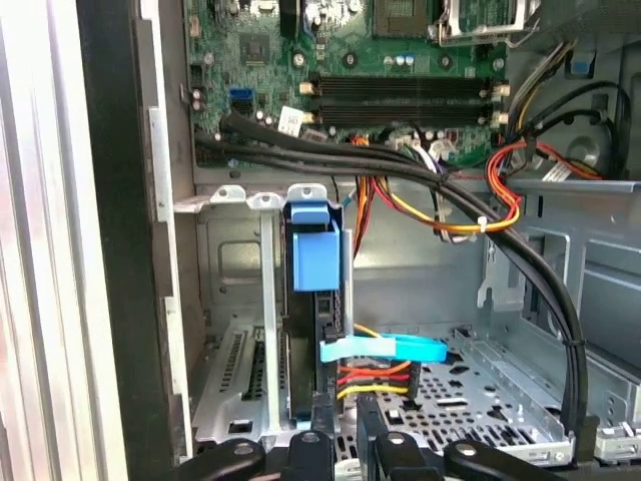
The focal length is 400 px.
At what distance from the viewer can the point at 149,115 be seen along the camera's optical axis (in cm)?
15.4

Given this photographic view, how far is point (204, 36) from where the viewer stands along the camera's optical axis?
0.941 feet

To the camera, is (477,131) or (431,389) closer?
(431,389)

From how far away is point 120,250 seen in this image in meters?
0.155

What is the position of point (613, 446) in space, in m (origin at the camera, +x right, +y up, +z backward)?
(0.150, -0.103, -0.201)

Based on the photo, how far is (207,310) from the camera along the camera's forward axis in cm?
33.5

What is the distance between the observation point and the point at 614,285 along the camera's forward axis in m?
0.269

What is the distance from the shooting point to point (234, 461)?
0.096 metres

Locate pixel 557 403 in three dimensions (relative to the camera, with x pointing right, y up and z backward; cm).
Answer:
(15.0, -10.1, -24.9)

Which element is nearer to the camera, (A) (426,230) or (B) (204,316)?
(B) (204,316)

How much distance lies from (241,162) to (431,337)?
0.222 m

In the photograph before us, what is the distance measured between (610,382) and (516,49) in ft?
0.839

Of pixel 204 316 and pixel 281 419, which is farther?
pixel 204 316

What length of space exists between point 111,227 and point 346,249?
101 millimetres

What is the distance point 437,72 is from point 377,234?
0.452 feet

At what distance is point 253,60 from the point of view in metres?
0.293

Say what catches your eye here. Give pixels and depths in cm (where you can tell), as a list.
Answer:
- blue data cable (387, 349)
- disk (312, 256): 18.0 cm

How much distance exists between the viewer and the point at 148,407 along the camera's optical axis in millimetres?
167
